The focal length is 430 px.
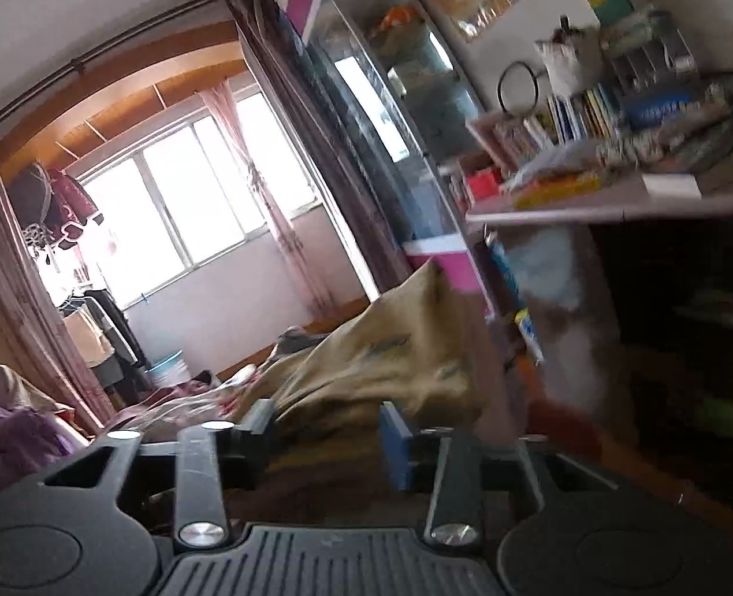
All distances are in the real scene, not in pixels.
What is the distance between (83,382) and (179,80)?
7.893ft

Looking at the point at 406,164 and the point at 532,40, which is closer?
the point at 532,40

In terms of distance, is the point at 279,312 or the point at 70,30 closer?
the point at 70,30

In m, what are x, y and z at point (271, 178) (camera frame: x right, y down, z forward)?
(-0.786, -1.007, 3.455)

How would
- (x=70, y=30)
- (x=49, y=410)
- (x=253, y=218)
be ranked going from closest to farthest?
(x=49, y=410), (x=70, y=30), (x=253, y=218)

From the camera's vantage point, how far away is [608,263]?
2.393ft

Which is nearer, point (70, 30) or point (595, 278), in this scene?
point (595, 278)

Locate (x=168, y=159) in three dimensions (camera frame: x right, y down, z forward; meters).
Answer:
(-1.670, -1.207, 3.282)

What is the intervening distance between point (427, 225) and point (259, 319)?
202.3cm

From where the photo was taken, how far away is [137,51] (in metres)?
1.99

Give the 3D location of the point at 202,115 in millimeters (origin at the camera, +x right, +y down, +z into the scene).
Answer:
(-1397, -1607, 3319)

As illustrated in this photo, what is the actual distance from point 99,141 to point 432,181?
2.91 meters

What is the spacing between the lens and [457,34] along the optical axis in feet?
4.66

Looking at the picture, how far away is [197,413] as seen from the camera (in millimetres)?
863

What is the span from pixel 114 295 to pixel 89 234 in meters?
0.56

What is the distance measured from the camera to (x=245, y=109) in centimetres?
335.2

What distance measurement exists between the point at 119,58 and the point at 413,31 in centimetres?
174.8

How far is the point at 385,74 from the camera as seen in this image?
145.6 cm

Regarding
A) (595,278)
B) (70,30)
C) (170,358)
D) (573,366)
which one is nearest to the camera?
(595,278)

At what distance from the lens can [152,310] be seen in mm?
3217

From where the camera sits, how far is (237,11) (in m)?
2.02

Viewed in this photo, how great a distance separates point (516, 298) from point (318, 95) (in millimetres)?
1401

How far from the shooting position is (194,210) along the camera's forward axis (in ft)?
11.05
